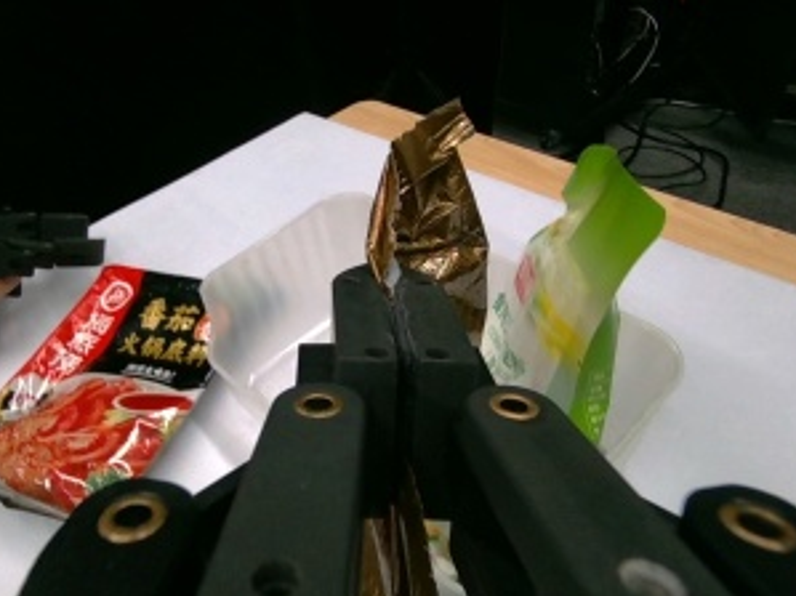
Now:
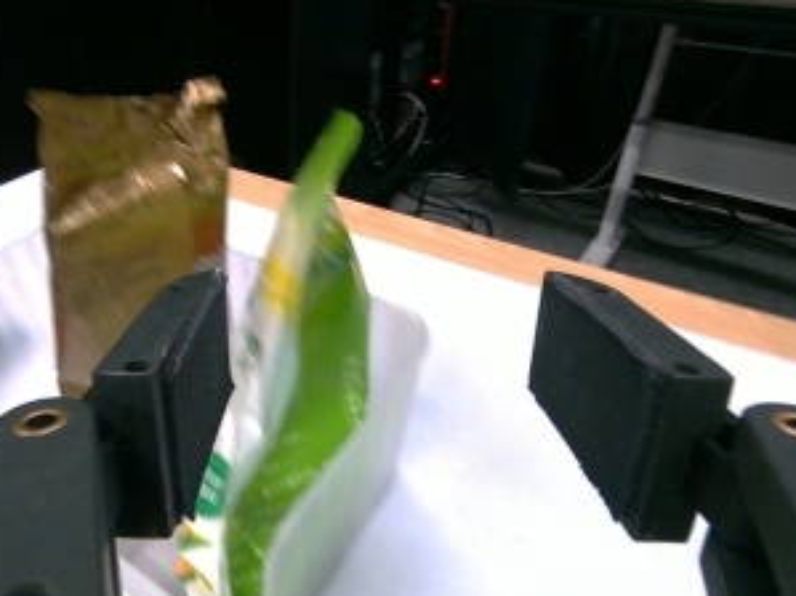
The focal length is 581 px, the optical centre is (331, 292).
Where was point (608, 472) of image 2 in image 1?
on the gripper
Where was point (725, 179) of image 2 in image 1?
out of view
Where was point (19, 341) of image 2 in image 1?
[281, 307]
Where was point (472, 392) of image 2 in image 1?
[708, 400]
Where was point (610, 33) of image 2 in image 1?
out of view
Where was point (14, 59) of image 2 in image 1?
[241, 4]
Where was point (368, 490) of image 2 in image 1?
hidden
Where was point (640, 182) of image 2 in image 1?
out of view
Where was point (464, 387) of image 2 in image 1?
[699, 393]
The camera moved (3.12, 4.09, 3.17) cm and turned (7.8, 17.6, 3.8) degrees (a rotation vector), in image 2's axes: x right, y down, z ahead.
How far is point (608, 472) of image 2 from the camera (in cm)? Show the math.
In image 1: it moves with the camera, so can't triangulate
Depth by eye ≈ 8.1 cm
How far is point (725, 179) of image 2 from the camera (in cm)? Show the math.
In image 1: out of view, so can't triangulate
Depth by eye ≈ 143.9 cm
